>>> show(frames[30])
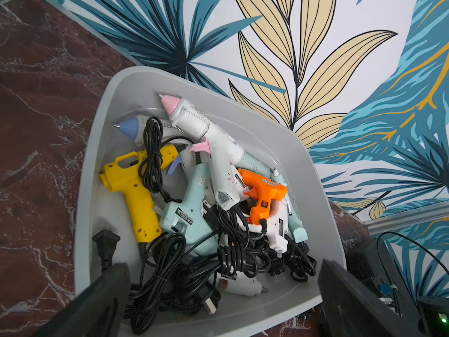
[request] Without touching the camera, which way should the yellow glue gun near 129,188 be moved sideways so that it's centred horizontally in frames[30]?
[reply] Right.
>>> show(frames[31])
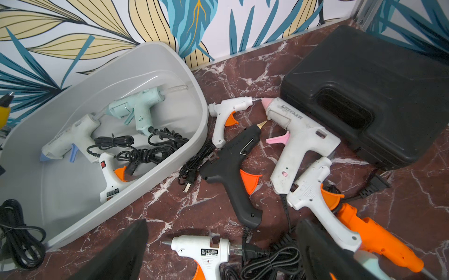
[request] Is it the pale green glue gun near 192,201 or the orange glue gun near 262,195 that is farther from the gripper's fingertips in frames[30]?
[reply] The orange glue gun.
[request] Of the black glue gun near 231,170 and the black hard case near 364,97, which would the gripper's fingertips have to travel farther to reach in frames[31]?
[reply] The black hard case.
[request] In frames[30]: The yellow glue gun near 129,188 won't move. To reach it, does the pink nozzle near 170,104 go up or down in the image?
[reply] Down.
